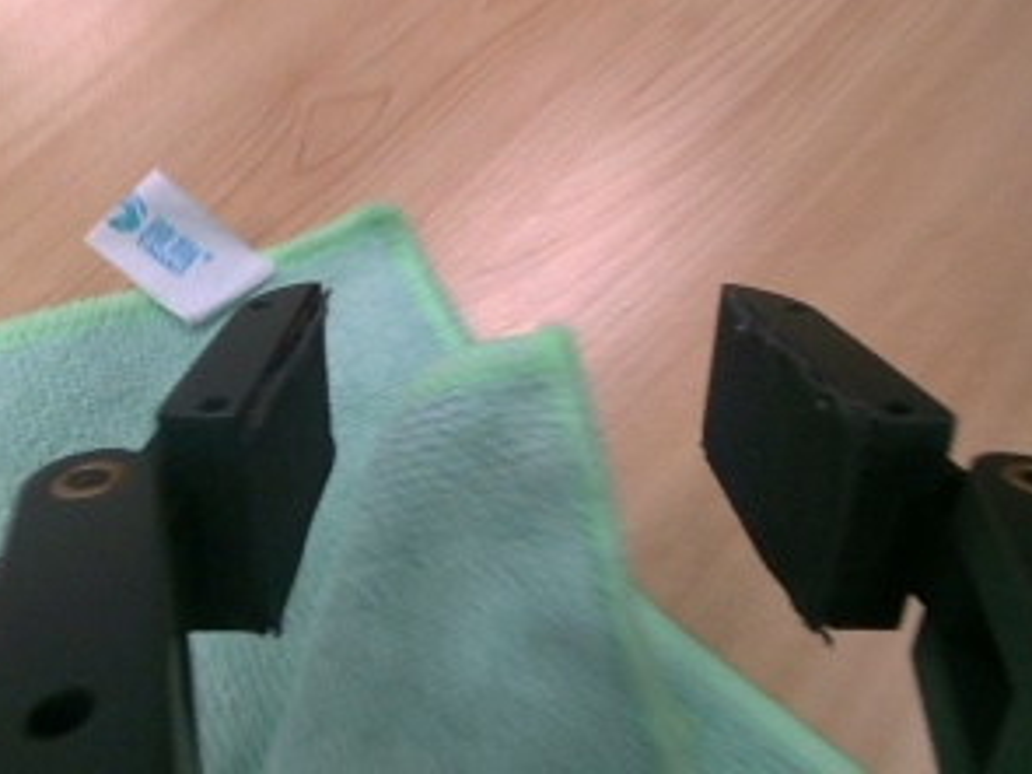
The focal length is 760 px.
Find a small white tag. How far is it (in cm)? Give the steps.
Location: (159, 239)
Endpoints: (147, 293), (209, 218)
Apparent span = √((209 − 147)² + (293 − 218)²) = 97 px
Physical span ≈ 2.2 cm
Distance = focal length × physical span ÷ apparent span = 760 × 2.2 ÷ 97 = 17.2 cm
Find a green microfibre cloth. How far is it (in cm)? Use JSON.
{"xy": [474, 653], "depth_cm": 13.6}
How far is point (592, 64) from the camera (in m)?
0.191
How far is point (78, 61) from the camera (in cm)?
18.9
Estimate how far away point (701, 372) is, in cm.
16.5
